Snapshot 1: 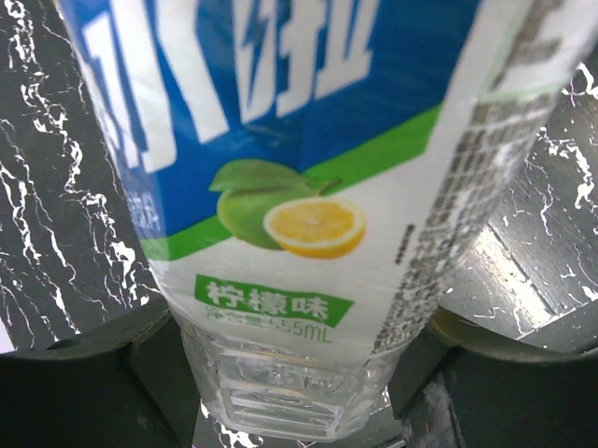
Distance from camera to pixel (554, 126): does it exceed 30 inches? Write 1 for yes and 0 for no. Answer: 0
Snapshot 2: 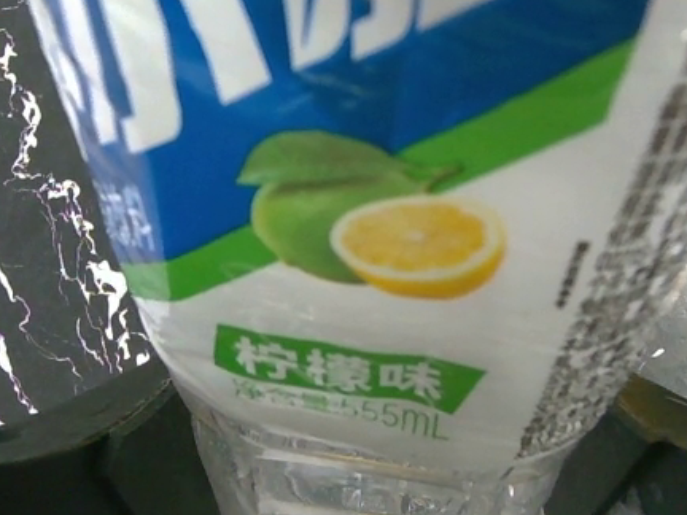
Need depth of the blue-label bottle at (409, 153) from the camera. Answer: 2.1 inches
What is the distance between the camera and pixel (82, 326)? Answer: 18.8 inches
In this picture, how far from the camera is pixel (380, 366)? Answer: 2.8 inches
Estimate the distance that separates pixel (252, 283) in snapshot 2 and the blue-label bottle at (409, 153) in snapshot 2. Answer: 0.9 inches
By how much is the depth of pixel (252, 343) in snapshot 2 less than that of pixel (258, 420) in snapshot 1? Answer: 1.9 inches
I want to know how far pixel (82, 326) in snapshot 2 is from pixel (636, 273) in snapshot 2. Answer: 18.8 inches
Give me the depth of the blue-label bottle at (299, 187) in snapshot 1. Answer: 2.1 inches
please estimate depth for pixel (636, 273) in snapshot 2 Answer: 2.3 inches
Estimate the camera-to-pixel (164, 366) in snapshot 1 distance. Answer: 3.4 inches
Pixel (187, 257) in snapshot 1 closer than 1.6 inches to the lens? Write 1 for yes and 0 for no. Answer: 0
